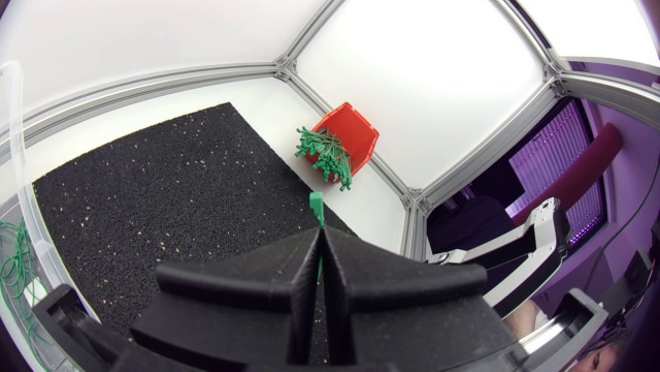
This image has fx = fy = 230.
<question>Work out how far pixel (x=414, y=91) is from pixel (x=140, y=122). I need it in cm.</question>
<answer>Around 76.4 centimeters, point to point.</answer>
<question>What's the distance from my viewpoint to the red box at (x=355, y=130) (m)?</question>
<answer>It's 0.700 meters away.</answer>
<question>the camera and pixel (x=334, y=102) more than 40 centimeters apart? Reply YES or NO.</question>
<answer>YES</answer>
